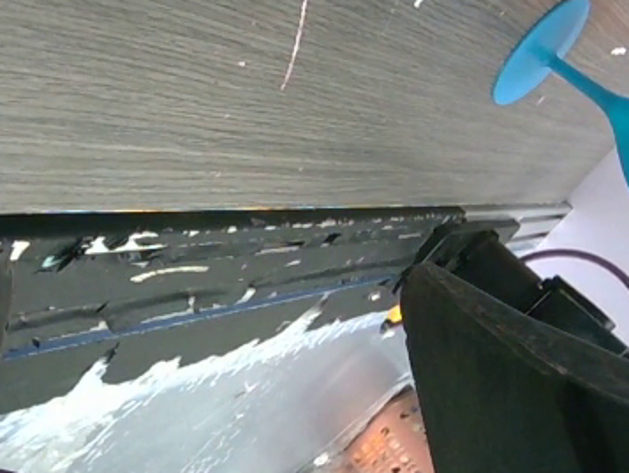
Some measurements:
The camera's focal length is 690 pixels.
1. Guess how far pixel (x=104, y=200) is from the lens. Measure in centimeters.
About 23.3 cm from the camera.
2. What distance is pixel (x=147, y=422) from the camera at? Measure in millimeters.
That's 411 mm.
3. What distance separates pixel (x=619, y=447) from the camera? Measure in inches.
3.1 in or so.
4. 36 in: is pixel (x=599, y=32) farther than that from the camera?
No
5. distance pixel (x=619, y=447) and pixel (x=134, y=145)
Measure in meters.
About 0.177 m, straight-line.
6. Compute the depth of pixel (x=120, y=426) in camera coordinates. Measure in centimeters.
That's 38.6 cm.
